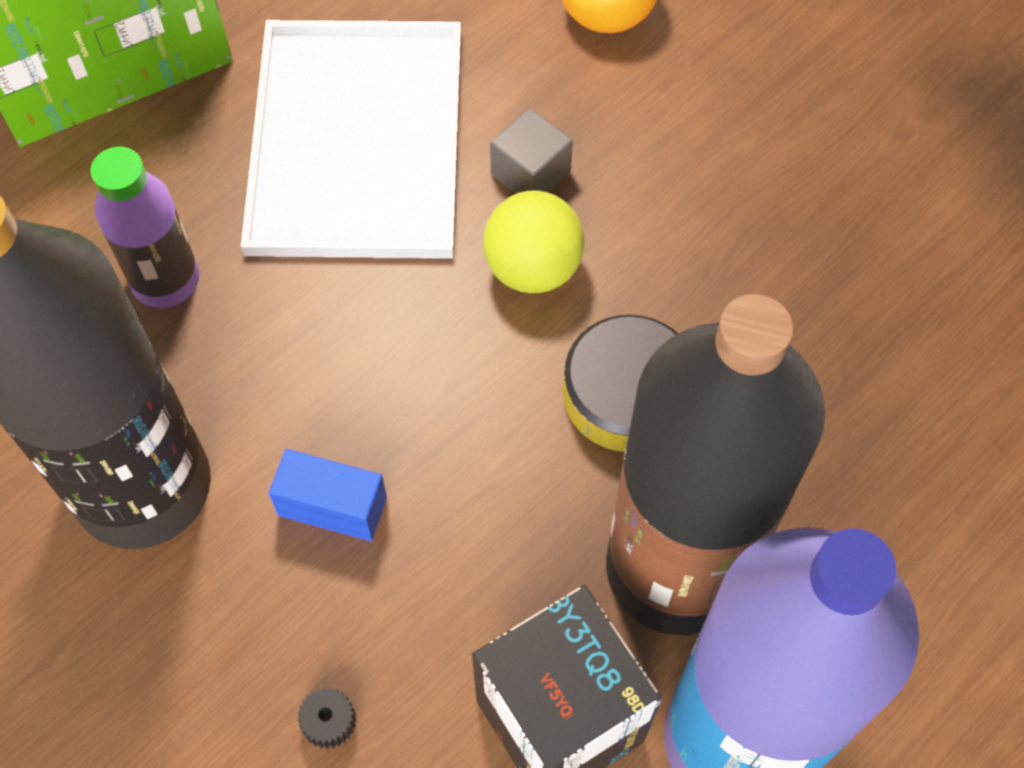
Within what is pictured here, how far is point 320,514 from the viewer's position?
2.796 feet

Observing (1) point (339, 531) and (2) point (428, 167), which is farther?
(2) point (428, 167)

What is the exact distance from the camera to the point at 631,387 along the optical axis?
879mm

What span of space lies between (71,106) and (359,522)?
38.2cm

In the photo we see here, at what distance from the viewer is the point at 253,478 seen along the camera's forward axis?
35.05 inches

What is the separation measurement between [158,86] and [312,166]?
0.437ft

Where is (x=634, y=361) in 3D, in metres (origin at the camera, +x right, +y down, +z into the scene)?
(0.077, -0.014, 0.887)

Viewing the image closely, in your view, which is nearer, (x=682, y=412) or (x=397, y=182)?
(x=682, y=412)

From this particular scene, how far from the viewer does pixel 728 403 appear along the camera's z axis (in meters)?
0.61

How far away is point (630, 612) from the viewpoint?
2.776ft

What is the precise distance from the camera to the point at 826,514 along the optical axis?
34.64 inches

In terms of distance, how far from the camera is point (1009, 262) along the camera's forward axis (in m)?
0.96

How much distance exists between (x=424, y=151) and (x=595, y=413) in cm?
24.8

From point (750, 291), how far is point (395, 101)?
289mm

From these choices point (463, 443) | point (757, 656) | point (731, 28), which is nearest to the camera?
point (757, 656)

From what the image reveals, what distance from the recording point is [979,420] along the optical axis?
908mm

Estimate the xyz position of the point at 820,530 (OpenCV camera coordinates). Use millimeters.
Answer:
(136, 65, 622)

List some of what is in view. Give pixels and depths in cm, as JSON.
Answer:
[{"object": "ball", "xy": [533, 242], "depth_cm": 89.4}, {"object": "gear", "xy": [322, 708], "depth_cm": 81.0}]
